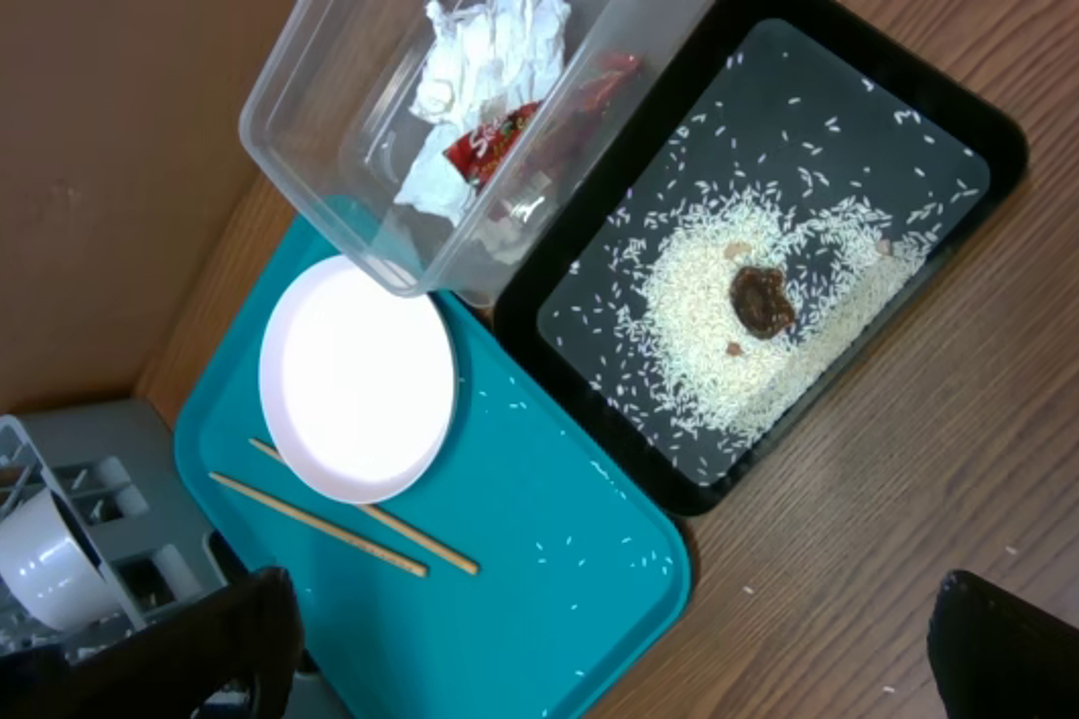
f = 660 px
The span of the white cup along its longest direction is 9.8cm.
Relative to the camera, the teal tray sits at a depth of 44.9cm.
